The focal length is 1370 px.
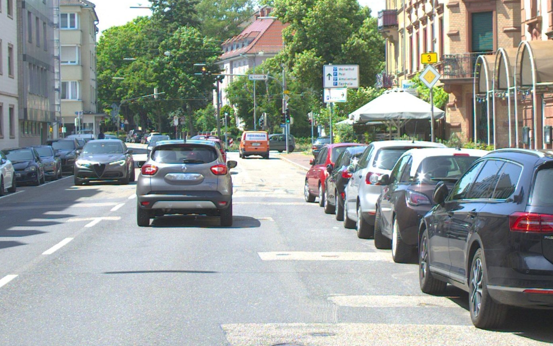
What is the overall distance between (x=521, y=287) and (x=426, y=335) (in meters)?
1.02

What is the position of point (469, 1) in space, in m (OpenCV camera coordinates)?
(7.89, -6.93, 55.95)

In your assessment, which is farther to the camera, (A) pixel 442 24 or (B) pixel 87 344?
(A) pixel 442 24

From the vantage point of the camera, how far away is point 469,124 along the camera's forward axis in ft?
184

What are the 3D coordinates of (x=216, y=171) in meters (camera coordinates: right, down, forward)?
(-1.06, -0.03, 24.01)

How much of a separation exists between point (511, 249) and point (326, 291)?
4.17 m

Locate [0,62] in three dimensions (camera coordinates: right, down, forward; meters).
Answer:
(-12.63, -5.02, 62.28)

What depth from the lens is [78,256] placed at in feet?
59.7

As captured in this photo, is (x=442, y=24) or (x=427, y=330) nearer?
(x=427, y=330)

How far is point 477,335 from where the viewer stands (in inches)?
433

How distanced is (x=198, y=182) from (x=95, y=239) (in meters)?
3.16

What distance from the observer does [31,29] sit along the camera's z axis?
2823 inches

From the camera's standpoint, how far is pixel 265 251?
19297 mm

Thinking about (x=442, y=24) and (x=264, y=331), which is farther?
(x=442, y=24)

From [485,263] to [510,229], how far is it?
1091mm

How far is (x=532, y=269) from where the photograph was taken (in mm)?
10254

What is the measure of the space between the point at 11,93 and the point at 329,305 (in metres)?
53.5

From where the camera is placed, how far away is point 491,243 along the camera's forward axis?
1033 cm

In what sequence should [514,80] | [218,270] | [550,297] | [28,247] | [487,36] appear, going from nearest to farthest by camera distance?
[550,297]
[218,270]
[28,247]
[514,80]
[487,36]

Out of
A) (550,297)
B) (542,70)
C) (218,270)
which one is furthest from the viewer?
(542,70)

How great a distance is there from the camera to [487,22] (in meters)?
55.6

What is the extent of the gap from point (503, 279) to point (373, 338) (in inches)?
46.3

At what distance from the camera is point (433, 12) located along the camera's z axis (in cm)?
6588
